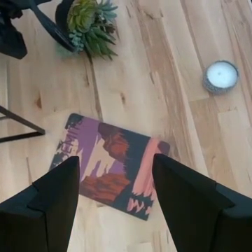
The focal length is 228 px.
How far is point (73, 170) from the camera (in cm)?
8.8
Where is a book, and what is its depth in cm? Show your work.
Position in the image: (112, 164)
Edges: (96, 200), (121, 128)
Span in pixels = √((121 − 96)² + (200 − 128)²) = 76 px
Physical span ≈ 15.1 cm
Depth = focal length × physical span / span in pixels = 228 × 15.1 / 76 = 45.3 cm
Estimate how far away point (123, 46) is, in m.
0.514
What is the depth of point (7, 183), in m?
0.484
